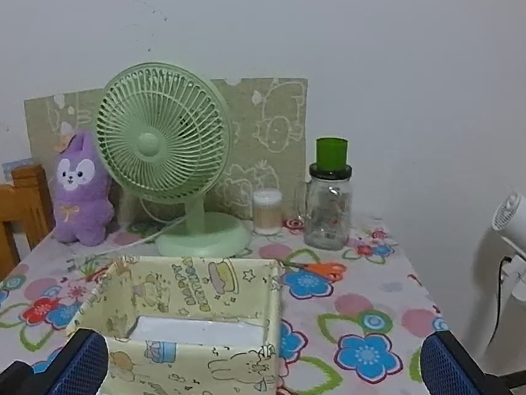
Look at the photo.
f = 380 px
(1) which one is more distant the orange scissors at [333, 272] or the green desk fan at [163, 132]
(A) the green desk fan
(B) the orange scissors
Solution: B
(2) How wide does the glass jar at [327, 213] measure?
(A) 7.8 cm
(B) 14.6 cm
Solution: A
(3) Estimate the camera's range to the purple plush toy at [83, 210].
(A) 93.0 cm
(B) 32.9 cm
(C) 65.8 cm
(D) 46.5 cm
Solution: C
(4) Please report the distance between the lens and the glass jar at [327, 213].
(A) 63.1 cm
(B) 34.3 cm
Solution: A
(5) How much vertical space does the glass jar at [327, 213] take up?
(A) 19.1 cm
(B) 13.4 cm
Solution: B
